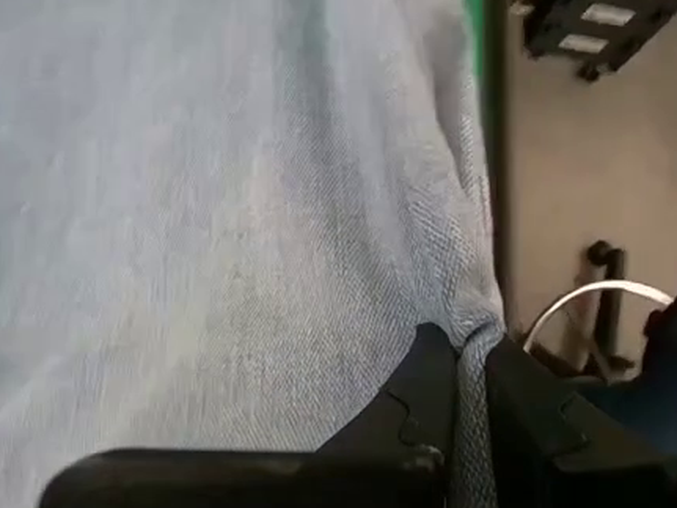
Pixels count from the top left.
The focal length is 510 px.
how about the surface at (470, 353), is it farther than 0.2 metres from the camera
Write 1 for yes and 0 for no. 0
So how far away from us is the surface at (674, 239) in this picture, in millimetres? 1277 millimetres.
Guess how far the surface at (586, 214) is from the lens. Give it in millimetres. 1266 millimetres.
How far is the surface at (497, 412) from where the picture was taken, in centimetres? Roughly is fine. 8 centimetres.
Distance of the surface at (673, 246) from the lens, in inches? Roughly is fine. 50 inches.
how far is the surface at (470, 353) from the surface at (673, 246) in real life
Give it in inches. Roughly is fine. 58 inches.
